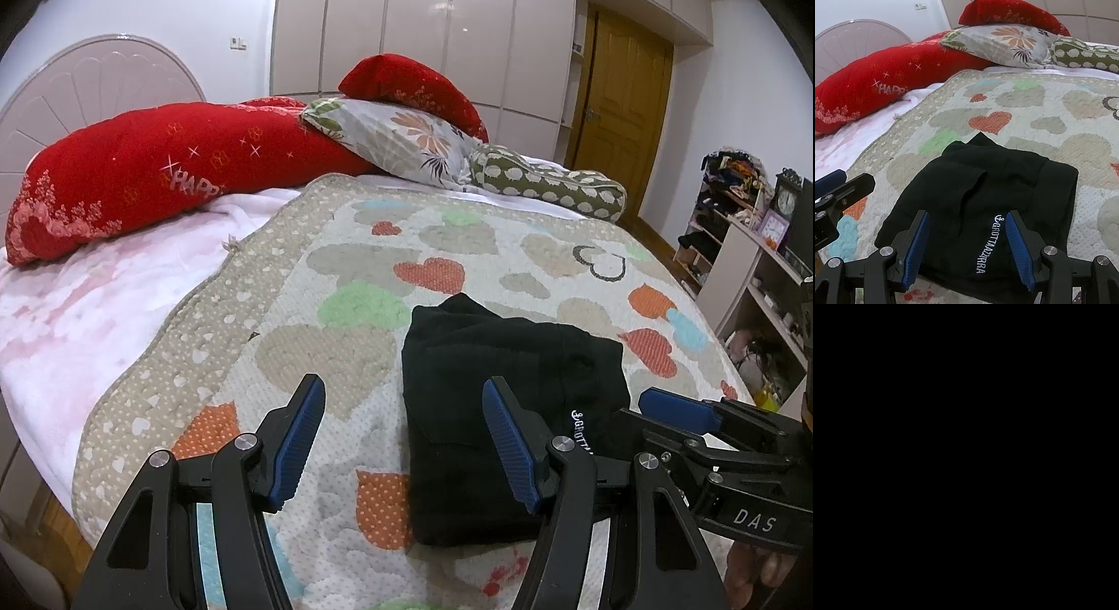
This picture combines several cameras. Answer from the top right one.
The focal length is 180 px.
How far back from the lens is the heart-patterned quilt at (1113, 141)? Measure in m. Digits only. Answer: 0.237
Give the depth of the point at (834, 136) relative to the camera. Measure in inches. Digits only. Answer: 26.9
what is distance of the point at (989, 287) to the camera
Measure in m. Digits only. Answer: 0.130
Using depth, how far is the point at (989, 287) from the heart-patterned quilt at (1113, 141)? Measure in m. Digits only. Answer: 0.285
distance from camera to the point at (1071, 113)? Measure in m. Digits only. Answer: 0.328
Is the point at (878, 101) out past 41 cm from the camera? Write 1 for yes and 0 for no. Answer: 1
